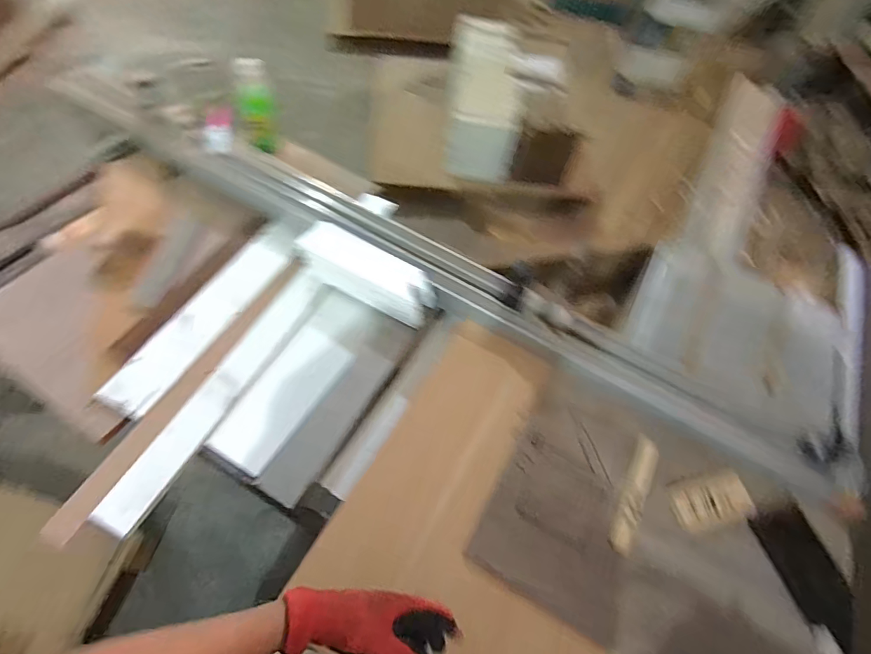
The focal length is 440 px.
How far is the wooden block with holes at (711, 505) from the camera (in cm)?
68.3
